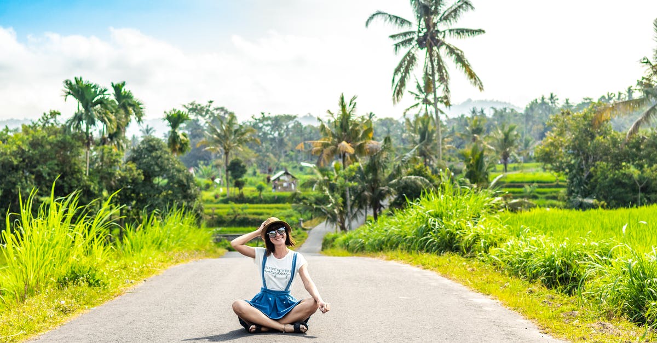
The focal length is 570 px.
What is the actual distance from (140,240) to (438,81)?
940 inches

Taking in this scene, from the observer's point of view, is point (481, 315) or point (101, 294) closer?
point (481, 315)

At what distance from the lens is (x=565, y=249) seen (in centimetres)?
855

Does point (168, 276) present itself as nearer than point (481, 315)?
No

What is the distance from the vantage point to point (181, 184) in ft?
115

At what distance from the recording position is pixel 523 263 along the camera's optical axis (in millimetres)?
9328

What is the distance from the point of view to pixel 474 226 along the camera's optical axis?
498 inches

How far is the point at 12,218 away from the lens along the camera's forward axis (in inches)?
1042

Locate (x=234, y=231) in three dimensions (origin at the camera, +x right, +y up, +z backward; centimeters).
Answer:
(-888, -561, -5378)

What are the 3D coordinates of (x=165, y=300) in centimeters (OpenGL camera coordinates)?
(-231, -182, -808)

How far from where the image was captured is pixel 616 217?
1120cm

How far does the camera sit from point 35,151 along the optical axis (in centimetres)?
2920

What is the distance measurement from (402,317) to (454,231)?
655 centimetres

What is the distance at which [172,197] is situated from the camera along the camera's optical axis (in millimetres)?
34812

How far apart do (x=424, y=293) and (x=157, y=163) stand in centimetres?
2876

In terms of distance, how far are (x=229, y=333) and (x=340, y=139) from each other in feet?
104

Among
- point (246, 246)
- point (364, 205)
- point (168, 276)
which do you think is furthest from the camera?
point (364, 205)

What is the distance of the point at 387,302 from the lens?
7.74m

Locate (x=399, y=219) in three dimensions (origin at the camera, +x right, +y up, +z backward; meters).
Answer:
(2.08, -1.40, -16.81)

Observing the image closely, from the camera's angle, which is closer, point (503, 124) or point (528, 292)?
point (528, 292)

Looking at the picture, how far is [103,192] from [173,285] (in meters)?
24.2

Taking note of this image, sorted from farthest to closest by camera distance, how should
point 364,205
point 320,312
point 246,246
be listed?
1. point 364,205
2. point 320,312
3. point 246,246

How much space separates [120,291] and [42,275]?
3.72 ft
